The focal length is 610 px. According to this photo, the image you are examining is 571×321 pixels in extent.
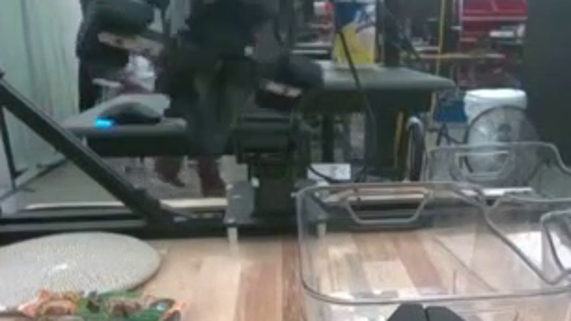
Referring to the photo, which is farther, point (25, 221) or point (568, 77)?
point (568, 77)

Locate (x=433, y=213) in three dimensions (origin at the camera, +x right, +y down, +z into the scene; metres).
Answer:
(0.197, 0.070, 0.787)

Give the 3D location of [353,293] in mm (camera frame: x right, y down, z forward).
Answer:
(67, 130, 579)

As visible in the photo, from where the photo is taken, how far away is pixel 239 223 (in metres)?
0.748

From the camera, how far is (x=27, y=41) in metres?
4.445

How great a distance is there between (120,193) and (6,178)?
3986 mm

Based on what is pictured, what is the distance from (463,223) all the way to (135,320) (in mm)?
434

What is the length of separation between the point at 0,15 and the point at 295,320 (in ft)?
13.692

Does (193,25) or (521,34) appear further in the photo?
(521,34)

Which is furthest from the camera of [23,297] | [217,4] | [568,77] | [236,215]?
[568,77]

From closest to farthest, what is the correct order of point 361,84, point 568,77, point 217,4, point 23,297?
1. point 217,4
2. point 23,297
3. point 361,84
4. point 568,77

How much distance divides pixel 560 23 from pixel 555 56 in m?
0.206

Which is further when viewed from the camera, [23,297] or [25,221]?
[25,221]

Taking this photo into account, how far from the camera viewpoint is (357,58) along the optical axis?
154.6 centimetres

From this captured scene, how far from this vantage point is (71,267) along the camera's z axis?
655 mm

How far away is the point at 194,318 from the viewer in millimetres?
546

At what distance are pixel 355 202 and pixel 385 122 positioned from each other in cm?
49.4

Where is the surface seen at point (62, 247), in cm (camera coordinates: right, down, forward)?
(-24.7, 9.9, 71.1)

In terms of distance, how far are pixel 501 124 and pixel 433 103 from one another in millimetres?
2970

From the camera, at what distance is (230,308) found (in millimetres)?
560

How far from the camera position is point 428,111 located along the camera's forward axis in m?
1.243

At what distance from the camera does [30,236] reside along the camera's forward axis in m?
0.768

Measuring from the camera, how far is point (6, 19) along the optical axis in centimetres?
422.7
